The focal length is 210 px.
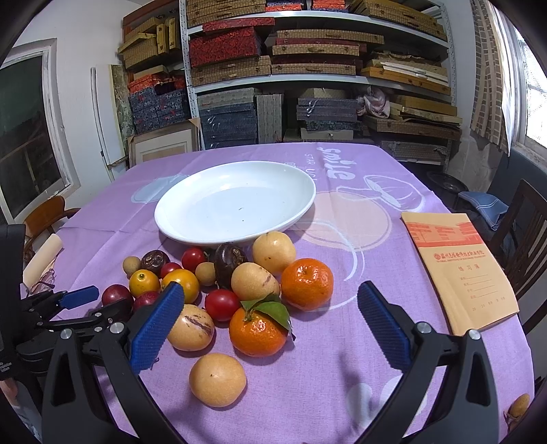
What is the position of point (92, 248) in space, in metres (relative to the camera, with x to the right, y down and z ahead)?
(-0.336, 0.044, 0.289)

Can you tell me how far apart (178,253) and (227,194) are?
15.3 cm

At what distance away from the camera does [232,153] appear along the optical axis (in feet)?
2.091

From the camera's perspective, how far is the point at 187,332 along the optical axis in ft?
0.468

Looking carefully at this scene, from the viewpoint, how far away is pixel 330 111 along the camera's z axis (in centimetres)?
117.4

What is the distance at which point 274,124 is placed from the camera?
1.296 m

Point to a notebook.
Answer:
(460, 270)

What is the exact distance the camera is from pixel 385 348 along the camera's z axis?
70 mm

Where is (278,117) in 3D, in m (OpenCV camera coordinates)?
(0.052, -0.713, 1.263)

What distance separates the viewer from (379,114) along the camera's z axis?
45.14 inches

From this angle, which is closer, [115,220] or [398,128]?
[115,220]

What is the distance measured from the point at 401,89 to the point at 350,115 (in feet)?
1.454

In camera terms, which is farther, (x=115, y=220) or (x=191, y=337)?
(x=115, y=220)

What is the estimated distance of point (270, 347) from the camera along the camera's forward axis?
0.136 meters

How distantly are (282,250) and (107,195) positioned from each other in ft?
1.962

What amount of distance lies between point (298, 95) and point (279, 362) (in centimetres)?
150.1

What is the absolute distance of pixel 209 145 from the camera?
139.4 centimetres

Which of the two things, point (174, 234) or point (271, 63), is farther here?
point (271, 63)
